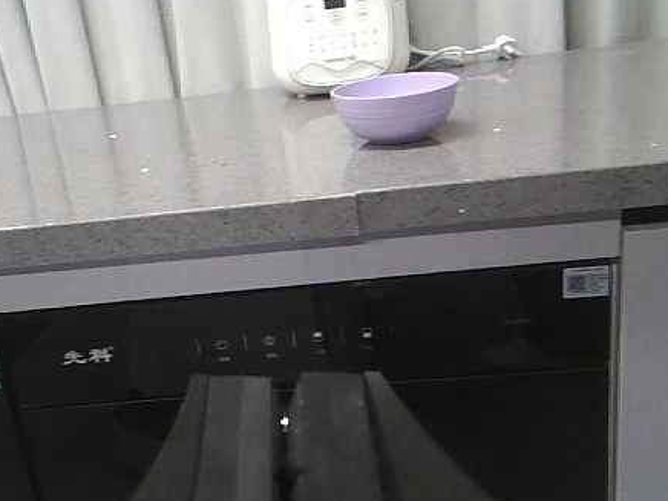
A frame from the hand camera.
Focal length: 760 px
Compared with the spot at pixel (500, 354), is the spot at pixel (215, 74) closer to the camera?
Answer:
No.
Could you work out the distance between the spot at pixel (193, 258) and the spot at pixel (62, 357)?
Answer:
The actual distance between the spot at pixel (193, 258) and the spot at pixel (62, 357) is close to 18cm.
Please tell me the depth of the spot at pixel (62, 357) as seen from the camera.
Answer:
The spot at pixel (62, 357) is at a depth of 75cm.
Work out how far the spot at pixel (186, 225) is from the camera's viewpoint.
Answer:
The spot at pixel (186, 225) lies at roughly 68cm from the camera.
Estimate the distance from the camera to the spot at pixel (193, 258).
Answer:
The estimated depth of the spot at pixel (193, 258) from the camera is 70cm.
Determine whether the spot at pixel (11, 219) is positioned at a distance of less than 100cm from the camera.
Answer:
Yes.
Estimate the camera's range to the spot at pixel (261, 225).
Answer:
The depth of the spot at pixel (261, 225) is 68cm.
